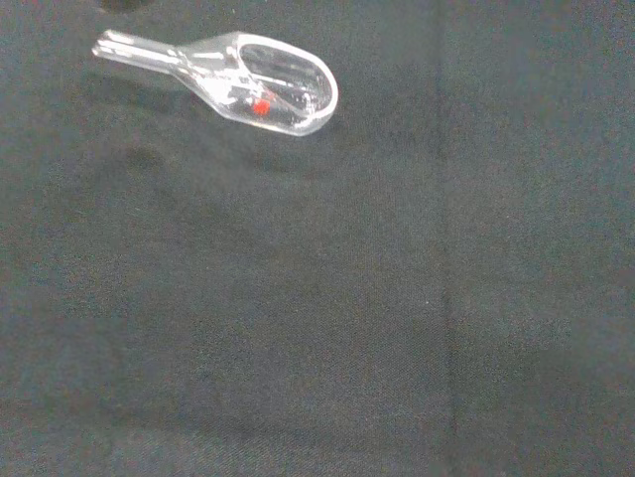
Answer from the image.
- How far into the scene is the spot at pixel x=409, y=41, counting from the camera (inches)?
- Depth: 12.0 in.
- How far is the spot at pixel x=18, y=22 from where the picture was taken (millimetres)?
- 276 mm, roughly.
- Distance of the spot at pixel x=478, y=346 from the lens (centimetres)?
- I'd estimate 23.6 cm.
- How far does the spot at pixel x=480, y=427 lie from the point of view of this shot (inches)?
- I'd say 8.7 in.
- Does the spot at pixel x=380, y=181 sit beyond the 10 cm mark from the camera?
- Yes
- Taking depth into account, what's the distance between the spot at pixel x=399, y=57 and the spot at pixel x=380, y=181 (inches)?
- Around 2.9 in.
